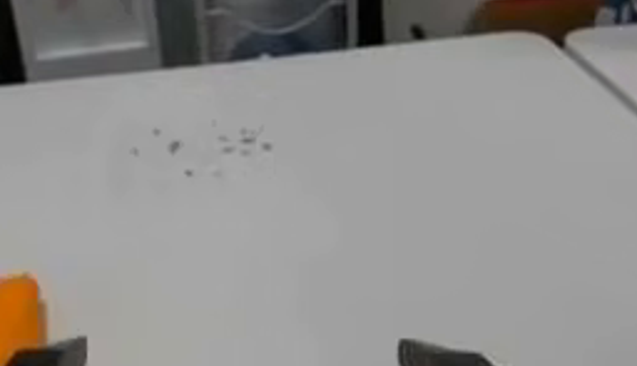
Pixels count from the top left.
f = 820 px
[request] Give me the depth of point (120,300). Measure in centimeters.
[reply] 44.9 centimeters
[request] So is point (304,165) further from the camera than 30 centimeters, would you say?
[reply] yep
[request] Can you tell how far point (185,115) is from the camera? Measure in centimeters.
[reply] 65.1 centimeters
[request] For this image, determine the depth of point (608,334). Measure in centimeters.
[reply] 42.4 centimeters
